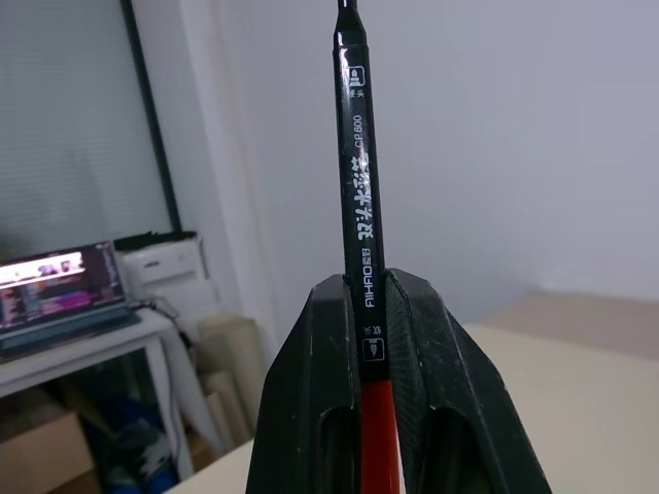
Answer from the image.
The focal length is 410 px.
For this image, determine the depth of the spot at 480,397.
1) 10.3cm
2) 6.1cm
2) 6.1cm

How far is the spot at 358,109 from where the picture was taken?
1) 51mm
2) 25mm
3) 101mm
3) 101mm

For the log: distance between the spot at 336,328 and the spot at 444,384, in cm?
2.1cm

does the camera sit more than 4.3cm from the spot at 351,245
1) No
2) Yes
2) Yes

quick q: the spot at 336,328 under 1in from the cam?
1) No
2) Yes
1) No

